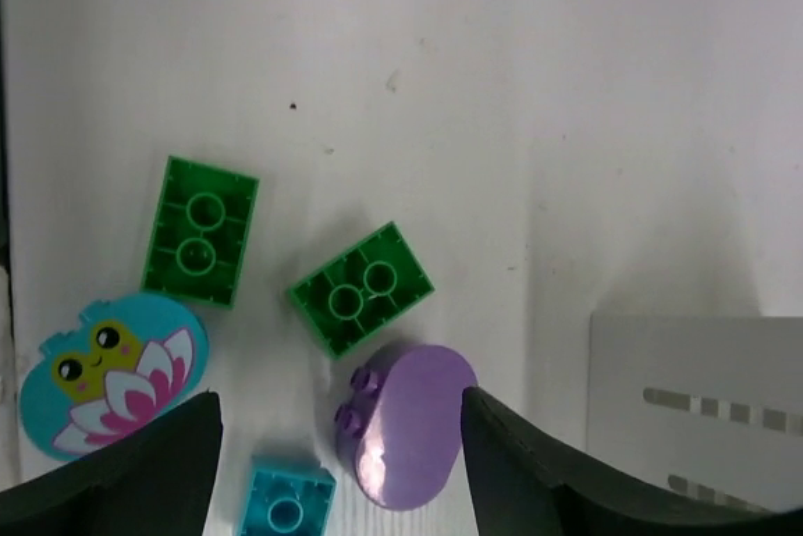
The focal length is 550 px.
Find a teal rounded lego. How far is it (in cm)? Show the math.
Pixel: (112, 375)
Opposite edges: (22, 424), (195, 316)
Size in the image = √((195 - 22)² + (424 - 316)²) = 204 px
Physical size ≈ 6.2 cm
Distance from the camera = focal length × physical size / size in the image = 550 × 6.2 / 204 = 16.7 cm
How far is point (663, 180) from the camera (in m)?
0.26
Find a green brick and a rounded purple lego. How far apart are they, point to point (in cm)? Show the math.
Green brick: pixel (205, 209), depth ≈ 19.5 cm
Rounded purple lego: pixel (400, 439), depth ≈ 20.1 cm
Offset in the image plane ≈ 10.8 cm
Depth offset = 20.1 - 19.5 = 0.6 cm
Total distance = √(offset in the image plane² + depth offset²) = √(10.8² + 0.6²) = 10.8 cm
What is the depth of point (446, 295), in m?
0.24
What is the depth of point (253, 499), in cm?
20.3
